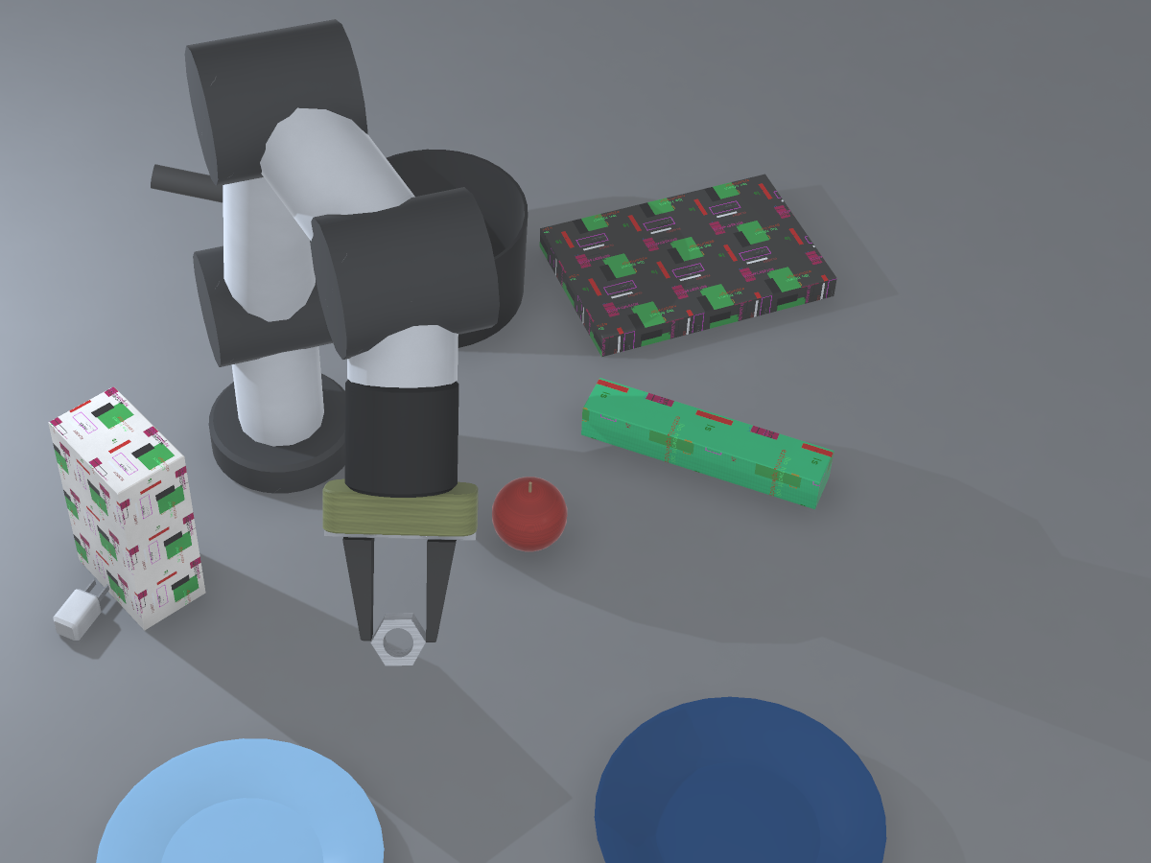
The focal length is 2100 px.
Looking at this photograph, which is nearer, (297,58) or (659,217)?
(297,58)

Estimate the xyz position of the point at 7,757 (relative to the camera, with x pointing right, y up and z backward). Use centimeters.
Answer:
(-43.0, -24.6, -158.7)

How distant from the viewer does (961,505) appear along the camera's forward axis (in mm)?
1789

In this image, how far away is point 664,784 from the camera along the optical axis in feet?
5.193

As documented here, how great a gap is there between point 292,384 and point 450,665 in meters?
0.266

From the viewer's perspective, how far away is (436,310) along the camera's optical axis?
1339mm

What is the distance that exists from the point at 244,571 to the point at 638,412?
0.360 metres

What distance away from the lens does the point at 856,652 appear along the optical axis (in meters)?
1.680

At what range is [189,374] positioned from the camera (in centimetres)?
186.3

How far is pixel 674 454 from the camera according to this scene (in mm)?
1799

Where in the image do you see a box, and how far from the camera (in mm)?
(707, 443), 1780 mm

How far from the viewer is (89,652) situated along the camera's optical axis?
65.17 inches

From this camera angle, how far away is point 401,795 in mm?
1576

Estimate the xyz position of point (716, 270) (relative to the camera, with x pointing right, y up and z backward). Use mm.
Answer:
(131, 149, -1940)

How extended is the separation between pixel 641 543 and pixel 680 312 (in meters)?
0.256

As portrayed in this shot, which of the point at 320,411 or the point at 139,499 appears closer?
the point at 139,499

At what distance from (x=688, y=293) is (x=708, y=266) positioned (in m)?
0.043

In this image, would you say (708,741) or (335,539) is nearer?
(708,741)
